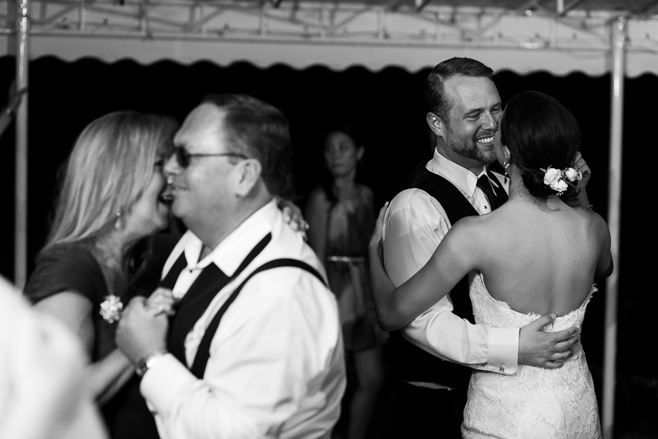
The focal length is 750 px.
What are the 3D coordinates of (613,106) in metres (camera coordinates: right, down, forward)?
(1.75, -0.70, 4.60)

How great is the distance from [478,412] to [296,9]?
9.44 ft

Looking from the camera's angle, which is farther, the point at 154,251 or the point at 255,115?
the point at 154,251

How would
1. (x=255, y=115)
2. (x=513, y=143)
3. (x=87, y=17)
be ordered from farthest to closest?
1. (x=87, y=17)
2. (x=513, y=143)
3. (x=255, y=115)

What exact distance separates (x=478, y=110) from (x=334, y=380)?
122cm

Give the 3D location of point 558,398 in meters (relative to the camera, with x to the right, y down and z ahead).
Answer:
(0.66, 0.51, 2.15)

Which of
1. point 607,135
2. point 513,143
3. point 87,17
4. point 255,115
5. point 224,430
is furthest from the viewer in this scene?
point 607,135

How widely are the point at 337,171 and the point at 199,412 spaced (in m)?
3.64

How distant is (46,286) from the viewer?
5.97ft

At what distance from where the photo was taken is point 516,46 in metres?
4.44

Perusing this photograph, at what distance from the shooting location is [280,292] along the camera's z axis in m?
1.55

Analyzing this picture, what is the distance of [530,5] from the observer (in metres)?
4.39

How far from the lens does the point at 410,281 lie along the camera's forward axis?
2.22 metres

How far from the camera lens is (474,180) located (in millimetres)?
2596

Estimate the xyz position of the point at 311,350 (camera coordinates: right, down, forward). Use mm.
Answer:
(-37, 275, 1570)

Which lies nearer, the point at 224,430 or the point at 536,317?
the point at 224,430

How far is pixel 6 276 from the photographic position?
184 inches

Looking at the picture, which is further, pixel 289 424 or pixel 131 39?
pixel 131 39

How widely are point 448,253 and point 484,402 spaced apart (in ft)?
1.59

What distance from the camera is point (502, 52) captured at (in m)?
4.45

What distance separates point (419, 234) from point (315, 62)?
2208 millimetres

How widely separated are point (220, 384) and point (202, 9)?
126 inches

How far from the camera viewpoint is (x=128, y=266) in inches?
82.0
